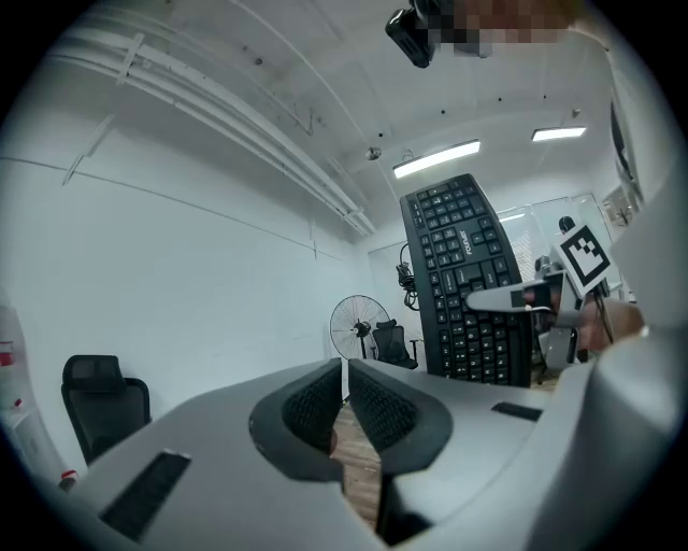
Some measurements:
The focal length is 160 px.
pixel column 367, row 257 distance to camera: 294 cm
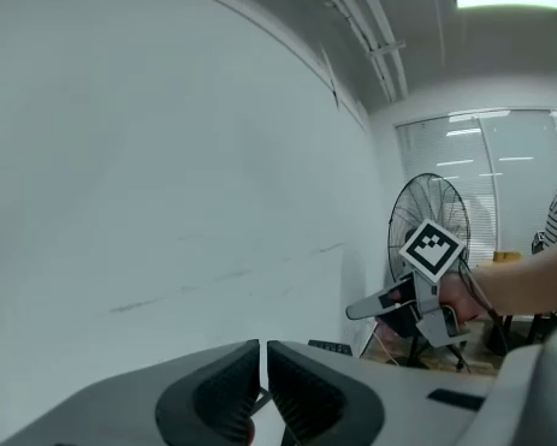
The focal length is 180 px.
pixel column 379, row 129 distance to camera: 200 cm
